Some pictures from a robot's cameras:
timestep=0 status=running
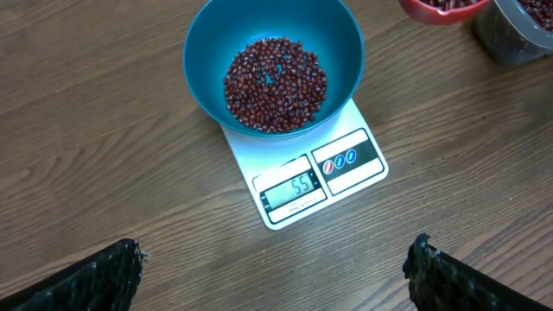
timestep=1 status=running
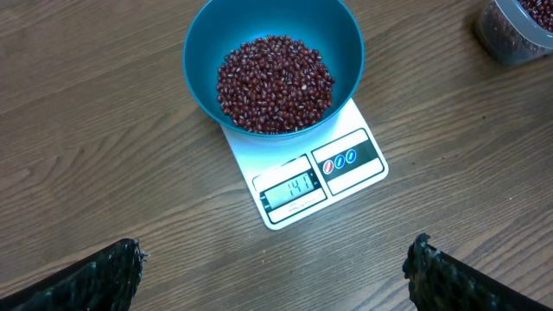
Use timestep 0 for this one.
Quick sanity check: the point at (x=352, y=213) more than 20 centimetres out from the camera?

yes

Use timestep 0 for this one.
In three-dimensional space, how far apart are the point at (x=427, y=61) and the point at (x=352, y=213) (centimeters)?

about 22.2 centimetres

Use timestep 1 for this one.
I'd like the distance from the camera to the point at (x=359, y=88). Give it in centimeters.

about 35.7 centimetres

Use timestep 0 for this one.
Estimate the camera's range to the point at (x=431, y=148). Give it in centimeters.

about 33.5 centimetres

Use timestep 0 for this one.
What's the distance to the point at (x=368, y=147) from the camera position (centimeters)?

about 31.9 centimetres

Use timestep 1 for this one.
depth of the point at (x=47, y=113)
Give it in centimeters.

about 36.3 centimetres

